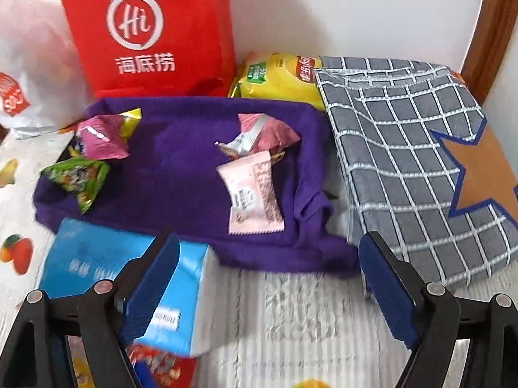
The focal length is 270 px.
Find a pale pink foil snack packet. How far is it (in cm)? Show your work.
Position in the image: (255, 212)
Endpoints: (243, 157), (257, 233)
Size in the image = √((257 - 243)² + (233 - 157)²) = 77 px
True size ≈ 7.5 cm
Distance from the camera = focal length × true size / size in the image = 270 × 7.5 / 77 = 26.3 cm
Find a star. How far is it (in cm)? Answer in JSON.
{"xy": [487, 179], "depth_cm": 25.4}
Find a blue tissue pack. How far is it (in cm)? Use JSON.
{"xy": [86, 253], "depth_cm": 16.9}
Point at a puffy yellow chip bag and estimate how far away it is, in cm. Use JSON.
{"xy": [267, 75], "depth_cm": 36.2}
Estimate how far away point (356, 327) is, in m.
0.19
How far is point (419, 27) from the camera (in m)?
0.37
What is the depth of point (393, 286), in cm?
7.4
